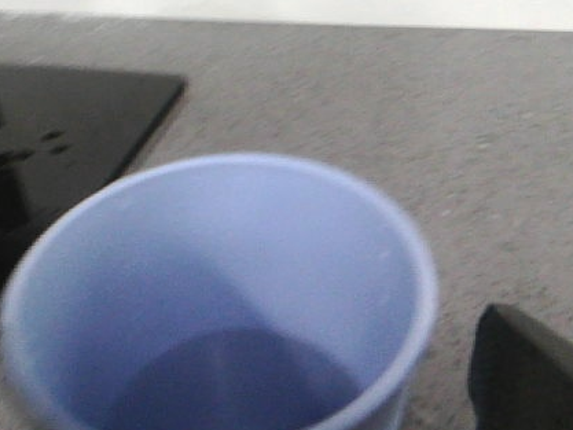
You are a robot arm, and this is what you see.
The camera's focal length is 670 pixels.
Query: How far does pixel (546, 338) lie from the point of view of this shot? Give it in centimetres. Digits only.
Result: 9.5
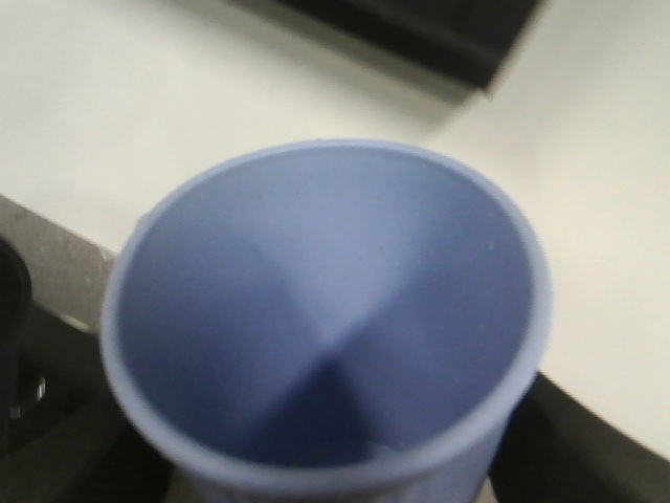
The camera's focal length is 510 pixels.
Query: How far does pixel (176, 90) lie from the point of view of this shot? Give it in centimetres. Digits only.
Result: 42.9
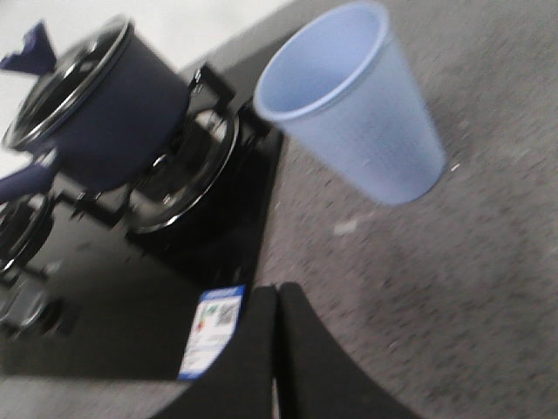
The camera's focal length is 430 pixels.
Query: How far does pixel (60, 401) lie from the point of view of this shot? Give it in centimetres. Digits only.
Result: 38.7
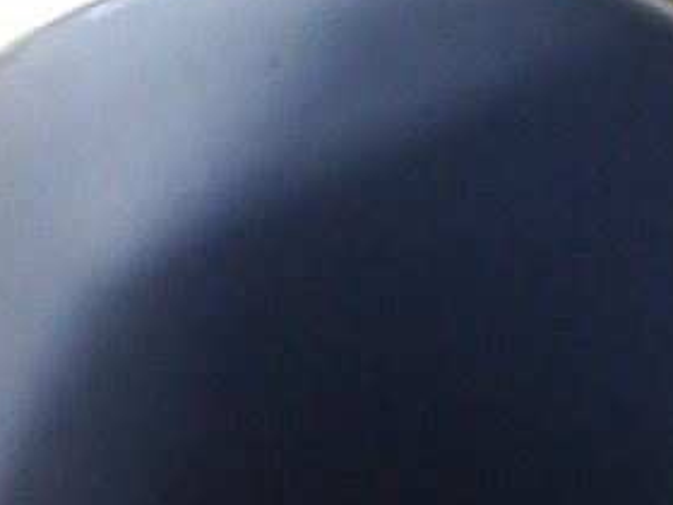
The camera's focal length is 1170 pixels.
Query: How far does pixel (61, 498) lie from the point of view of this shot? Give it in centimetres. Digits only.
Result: 11.9
